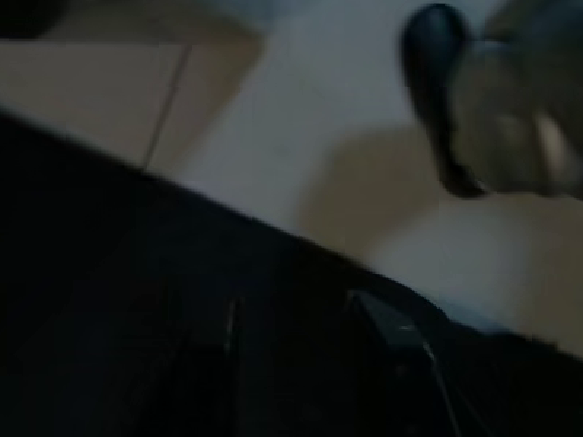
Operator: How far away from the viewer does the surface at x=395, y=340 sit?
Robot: 8.8 centimeters
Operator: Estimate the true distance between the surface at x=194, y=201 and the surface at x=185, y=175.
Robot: 4.0 centimeters
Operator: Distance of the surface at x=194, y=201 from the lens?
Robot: 61.8 centimeters
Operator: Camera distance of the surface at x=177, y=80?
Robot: 61.3 centimeters
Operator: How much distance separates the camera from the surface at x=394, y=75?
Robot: 60.4 centimeters
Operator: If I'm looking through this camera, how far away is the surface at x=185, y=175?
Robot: 64.1 centimeters
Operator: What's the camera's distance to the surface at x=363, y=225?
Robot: 64.4 centimeters
